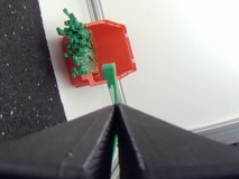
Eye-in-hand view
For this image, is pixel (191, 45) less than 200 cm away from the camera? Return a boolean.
true
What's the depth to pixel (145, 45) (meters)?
roughly 0.867 m
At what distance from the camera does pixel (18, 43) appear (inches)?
roughly 16.7 in
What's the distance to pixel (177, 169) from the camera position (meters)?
roughly 0.041 m
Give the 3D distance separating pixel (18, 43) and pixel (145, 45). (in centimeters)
roughly 52.4 cm
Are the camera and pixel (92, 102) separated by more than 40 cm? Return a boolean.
true
